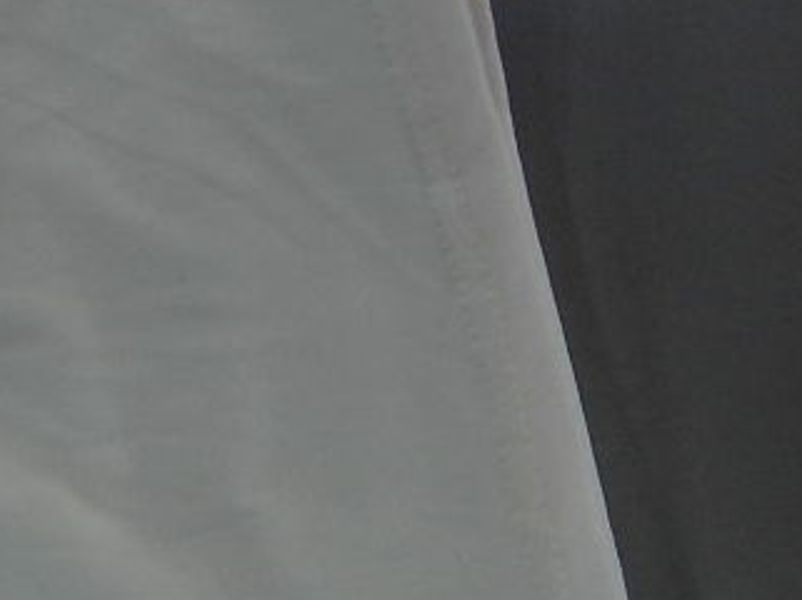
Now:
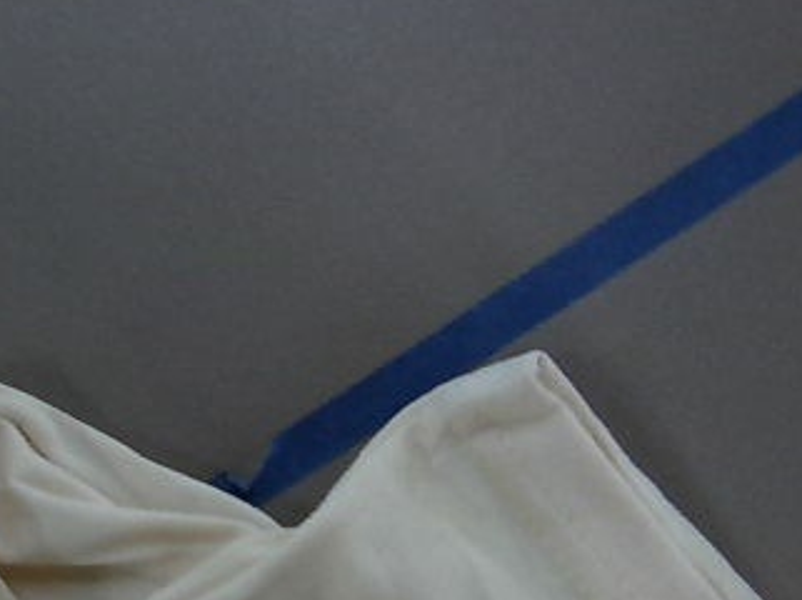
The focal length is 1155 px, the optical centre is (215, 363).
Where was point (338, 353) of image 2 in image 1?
out of view
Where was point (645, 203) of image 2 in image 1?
out of view
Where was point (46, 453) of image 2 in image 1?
out of view
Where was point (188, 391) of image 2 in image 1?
out of view
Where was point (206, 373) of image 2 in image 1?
out of view
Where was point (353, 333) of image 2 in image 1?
out of view
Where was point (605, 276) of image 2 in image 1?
out of view
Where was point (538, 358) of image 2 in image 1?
out of view
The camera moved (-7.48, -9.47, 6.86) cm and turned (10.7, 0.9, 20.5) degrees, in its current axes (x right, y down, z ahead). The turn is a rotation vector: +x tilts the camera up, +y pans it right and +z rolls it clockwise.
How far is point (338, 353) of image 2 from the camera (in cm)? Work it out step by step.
In image 1: out of view, so can't triangulate
Estimated depth ~ 22.6 cm
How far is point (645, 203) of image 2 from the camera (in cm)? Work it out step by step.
In image 1: out of view, so can't triangulate
Estimated depth ~ 21.8 cm
